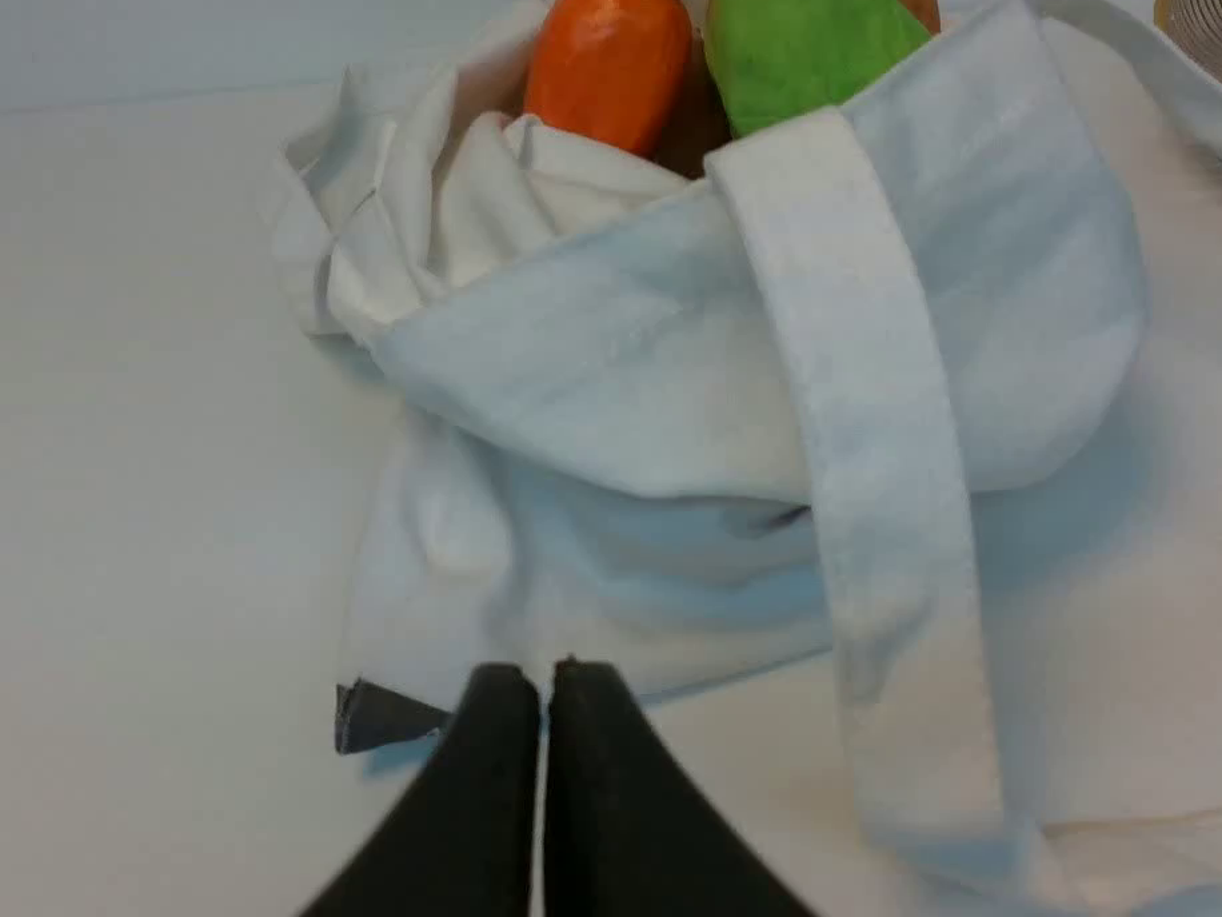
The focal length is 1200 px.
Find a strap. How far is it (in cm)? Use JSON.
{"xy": [861, 422], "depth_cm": 20.4}
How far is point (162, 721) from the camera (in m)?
0.287
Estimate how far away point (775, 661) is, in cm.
28.7
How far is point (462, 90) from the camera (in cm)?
31.2
